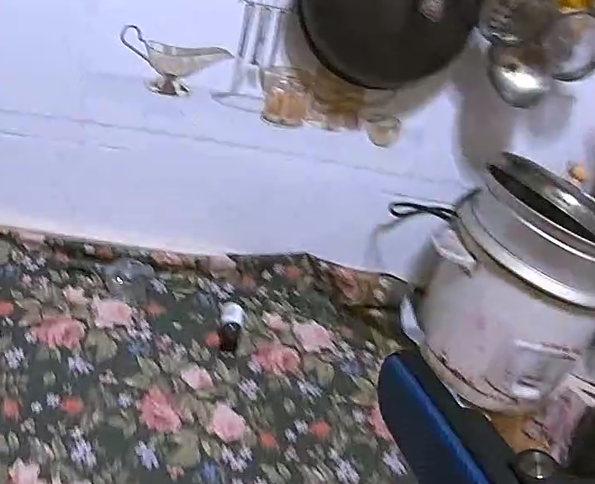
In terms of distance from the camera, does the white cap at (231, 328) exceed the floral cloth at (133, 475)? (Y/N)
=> Y.
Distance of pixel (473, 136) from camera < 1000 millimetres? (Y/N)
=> Y.
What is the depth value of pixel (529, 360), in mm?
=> Pixel (529, 360) sits about 561 millimetres away.
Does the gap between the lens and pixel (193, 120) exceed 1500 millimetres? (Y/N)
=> N.
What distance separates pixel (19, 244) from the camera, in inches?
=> About 24 inches.
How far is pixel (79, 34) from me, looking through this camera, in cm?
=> It's about 52 centimetres away.
